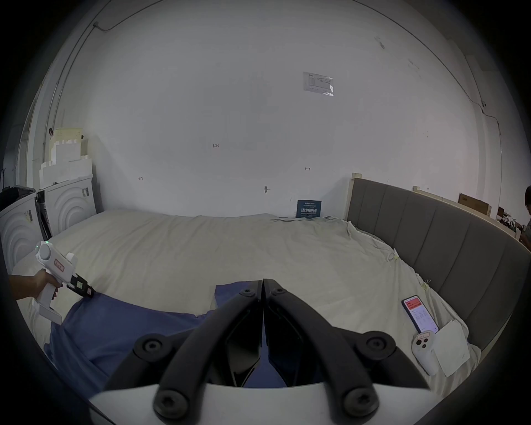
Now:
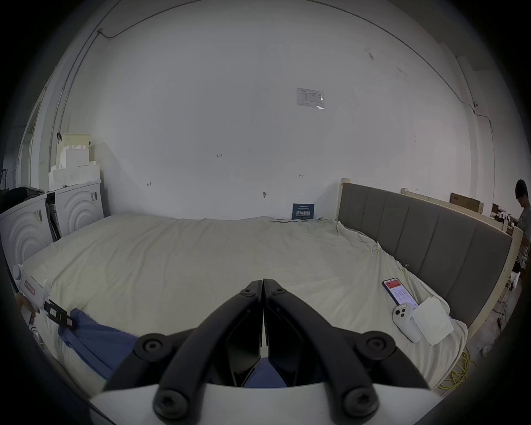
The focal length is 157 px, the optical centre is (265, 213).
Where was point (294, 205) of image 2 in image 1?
[299, 201]
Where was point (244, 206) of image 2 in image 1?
[243, 202]
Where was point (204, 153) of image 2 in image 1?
[199, 143]
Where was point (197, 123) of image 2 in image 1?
[192, 110]
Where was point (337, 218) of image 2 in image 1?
[346, 217]
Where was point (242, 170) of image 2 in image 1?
[241, 162]
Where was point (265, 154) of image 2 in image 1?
[267, 144]
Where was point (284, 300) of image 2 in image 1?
on the gripper
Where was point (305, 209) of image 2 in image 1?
[311, 206]
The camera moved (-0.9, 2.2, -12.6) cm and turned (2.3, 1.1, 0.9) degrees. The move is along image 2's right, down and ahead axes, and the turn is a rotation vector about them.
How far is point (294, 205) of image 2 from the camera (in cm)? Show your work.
Same point in image 1: (299, 201)
Lens distortion: small
Without the rotation = (299, 201) rotated by (-2.3, -1.1, -0.9) degrees = (296, 207)
Disparity in x = 296 − 294 = 2 px, too small to triangulate
Estimated depth ≈ 119.2 cm
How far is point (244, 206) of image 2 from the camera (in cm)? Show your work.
Same point in image 1: (243, 202)
Lens distortion: small
Without the rotation = (243, 202) rotated by (-2.3, -1.1, -0.9) degrees = (240, 209)
Disparity in x = 240 − 244 = -4 px, too small to triangulate
Estimated depth ≈ 116.9 cm
